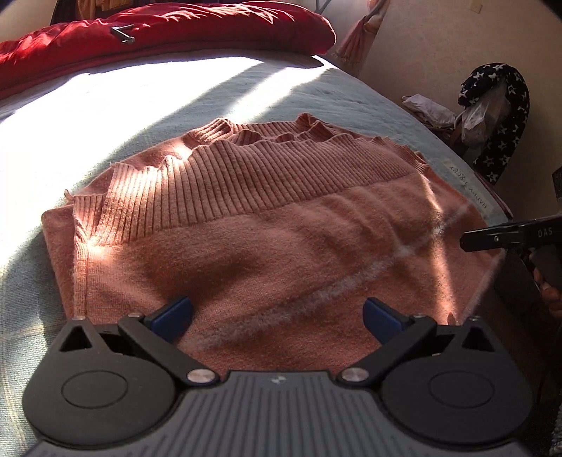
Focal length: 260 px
[INFO] the spot at (221, 262)-to-spot at (316, 24) depth gap: 55.9 cm.
[INFO] d(the spot at (326, 324), the spot at (100, 230)): 16.3 cm.
[INFO] camera-to-spot at (82, 294) distance: 11.4 cm.
[INFO] camera distance the spot at (58, 202) minus the spot at (91, 304): 6.2 cm.
[INFO] sensor-to-spot at (100, 230) distance: 15.0 cm.
[INFO] the spot at (326, 324) camera range: 15.5 cm.
